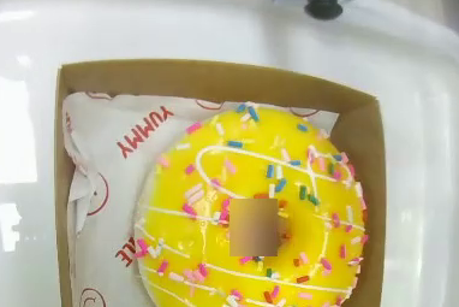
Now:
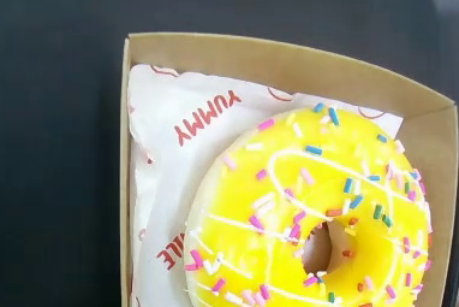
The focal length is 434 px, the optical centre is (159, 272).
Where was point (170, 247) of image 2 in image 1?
moved
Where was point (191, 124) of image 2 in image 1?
moved
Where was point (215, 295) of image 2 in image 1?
moved
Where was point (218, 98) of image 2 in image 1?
moved
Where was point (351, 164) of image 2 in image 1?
moved
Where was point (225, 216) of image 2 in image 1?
moved
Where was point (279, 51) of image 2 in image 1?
moved
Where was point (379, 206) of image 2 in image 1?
moved
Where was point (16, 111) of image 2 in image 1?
out of view
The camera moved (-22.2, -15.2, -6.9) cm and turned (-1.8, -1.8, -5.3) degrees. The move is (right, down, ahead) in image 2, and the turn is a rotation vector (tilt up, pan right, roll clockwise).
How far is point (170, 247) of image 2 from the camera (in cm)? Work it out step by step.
Same point in image 1: it moved, so can't triangulate
Depth by eye ≈ 13.6 cm
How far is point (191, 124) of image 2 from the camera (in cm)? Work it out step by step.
Same point in image 1: it moved, so can't triangulate
Depth by eye ≈ 12.7 cm
